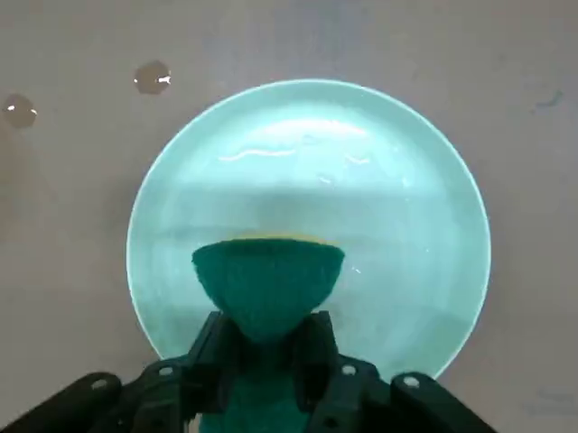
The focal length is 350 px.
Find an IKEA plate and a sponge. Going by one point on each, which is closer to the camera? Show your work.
IKEA plate: at (406, 225), depth: about 18.7 cm
Sponge: at (268, 290), depth: about 12.7 cm
Comparison: 12.7 < 18.7
Closer: sponge
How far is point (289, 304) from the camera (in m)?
0.127
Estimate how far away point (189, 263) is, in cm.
19.0
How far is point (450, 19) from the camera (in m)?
0.173
